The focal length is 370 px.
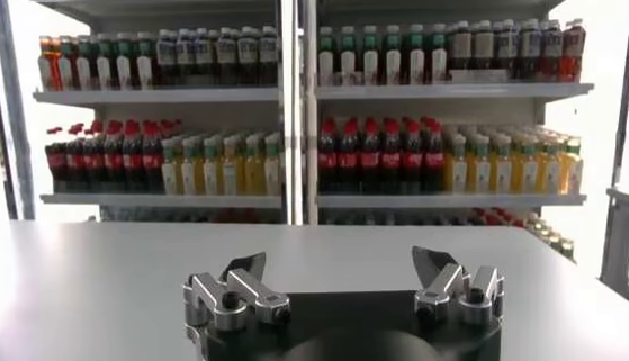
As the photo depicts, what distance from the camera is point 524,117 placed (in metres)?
1.475

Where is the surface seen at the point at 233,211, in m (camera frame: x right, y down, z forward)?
(-0.318, 0.124, 1.493)

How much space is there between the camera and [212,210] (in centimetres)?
154.3

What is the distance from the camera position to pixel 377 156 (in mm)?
1239

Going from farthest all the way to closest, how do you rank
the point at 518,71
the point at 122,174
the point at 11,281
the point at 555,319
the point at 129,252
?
the point at 122,174
the point at 518,71
the point at 129,252
the point at 11,281
the point at 555,319

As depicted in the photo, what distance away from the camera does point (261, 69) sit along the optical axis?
1.288m

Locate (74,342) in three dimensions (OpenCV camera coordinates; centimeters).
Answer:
(-24.7, 16.7, 39.4)

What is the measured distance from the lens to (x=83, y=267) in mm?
572

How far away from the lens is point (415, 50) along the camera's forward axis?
46.89 inches

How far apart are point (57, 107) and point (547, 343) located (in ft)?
7.415

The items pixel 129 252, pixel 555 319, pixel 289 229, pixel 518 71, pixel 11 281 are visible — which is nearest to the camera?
pixel 555 319

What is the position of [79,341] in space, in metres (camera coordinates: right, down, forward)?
(-0.243, 0.167, 0.396)

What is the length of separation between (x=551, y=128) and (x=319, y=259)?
1283 mm

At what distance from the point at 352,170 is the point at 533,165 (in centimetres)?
58.3

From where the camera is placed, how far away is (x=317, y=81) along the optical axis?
1.250 meters

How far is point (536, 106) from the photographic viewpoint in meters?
1.460

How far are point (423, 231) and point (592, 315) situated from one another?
0.995 ft

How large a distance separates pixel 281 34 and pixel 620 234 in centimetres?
111.7

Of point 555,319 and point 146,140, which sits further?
point 146,140

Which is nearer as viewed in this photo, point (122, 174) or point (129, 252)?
point (129, 252)

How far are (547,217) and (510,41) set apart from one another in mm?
836

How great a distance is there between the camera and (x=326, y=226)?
2.379 feet

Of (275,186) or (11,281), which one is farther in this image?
(275,186)
